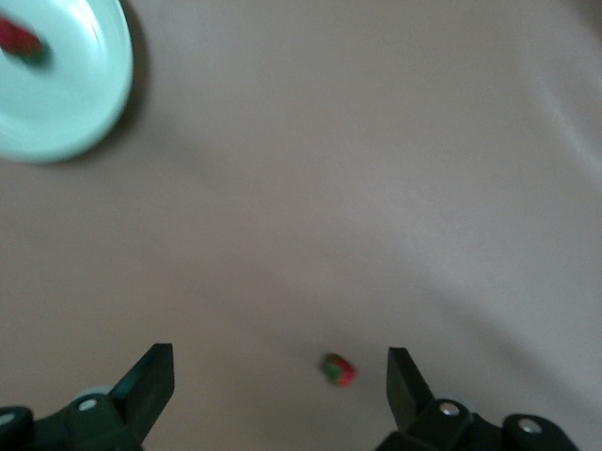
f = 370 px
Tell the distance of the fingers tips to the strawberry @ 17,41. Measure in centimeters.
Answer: About 35.9 cm straight-line.
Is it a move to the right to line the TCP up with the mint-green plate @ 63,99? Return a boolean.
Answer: False
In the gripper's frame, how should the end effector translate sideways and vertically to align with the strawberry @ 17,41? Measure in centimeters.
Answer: To center the strawberry @ 17,41 on the tool axis, the gripper moves 23.7 cm to the left and 21.0 cm up.
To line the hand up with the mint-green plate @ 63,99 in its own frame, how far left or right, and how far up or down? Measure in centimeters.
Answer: The gripper should go 22.0 cm to the left and 17.0 cm up.
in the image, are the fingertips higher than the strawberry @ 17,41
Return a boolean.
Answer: False.
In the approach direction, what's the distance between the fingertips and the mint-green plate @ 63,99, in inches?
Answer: Estimated 7.7 in.
